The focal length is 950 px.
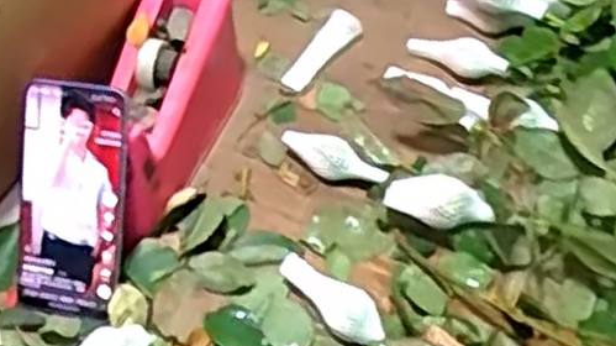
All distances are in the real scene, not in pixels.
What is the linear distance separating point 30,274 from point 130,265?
0.072 meters

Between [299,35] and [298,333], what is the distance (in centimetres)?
30.9

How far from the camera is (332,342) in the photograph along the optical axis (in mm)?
655

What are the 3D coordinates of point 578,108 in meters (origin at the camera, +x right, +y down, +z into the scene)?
(0.185, -0.047, 0.698)

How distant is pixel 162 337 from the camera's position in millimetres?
650

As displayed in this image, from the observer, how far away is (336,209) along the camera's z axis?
72.7cm

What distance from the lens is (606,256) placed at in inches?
25.38

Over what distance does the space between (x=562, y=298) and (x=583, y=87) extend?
0.148 meters

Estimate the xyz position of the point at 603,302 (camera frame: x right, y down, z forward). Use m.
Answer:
(0.192, 0.083, 0.678)

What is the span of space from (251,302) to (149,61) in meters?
0.196

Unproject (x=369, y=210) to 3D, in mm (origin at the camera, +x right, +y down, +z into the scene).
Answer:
(44, 27, 720)

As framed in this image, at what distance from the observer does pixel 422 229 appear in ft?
2.337

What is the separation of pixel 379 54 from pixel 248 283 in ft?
0.881

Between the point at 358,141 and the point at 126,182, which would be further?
the point at 358,141

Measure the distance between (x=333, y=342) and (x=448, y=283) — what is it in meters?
0.093

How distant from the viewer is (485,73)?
806 millimetres

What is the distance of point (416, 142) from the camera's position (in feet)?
2.617

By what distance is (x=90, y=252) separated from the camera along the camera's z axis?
64.7 cm

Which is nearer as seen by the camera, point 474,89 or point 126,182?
point 126,182

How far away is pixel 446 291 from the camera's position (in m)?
0.685
